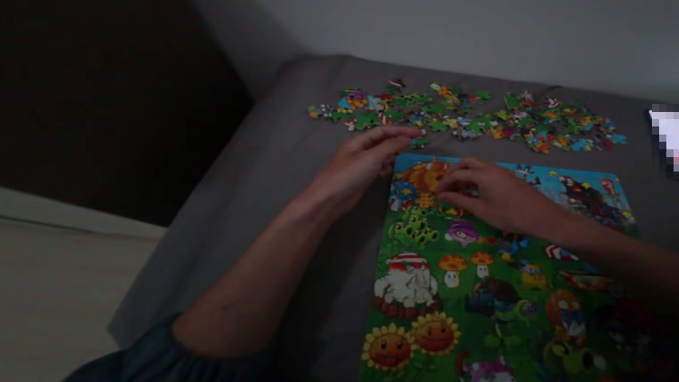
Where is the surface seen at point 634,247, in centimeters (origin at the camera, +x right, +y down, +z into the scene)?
(22.6, 6.3, 19.4)

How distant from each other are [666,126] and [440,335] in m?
0.53

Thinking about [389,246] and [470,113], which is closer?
[389,246]

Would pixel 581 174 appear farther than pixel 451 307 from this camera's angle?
Yes

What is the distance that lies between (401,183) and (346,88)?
216 millimetres

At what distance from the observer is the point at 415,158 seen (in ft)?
1.18

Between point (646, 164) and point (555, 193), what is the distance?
168mm

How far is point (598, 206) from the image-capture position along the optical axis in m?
0.30

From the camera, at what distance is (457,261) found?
30.6 centimetres

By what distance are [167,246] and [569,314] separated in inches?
15.64

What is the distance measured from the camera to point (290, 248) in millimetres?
265

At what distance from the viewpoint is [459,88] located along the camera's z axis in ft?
1.30

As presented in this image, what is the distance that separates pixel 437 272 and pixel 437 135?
8.62 inches

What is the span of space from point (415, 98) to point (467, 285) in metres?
0.32

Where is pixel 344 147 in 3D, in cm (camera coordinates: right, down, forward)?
(0.4, -5.6, 28.6)

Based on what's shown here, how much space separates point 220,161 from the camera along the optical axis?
38.9 centimetres

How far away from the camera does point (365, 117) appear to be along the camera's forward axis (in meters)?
0.39

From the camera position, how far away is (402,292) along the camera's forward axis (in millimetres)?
298

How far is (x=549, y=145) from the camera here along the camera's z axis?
34.6 cm

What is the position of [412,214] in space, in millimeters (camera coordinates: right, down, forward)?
(81, 36, 330)
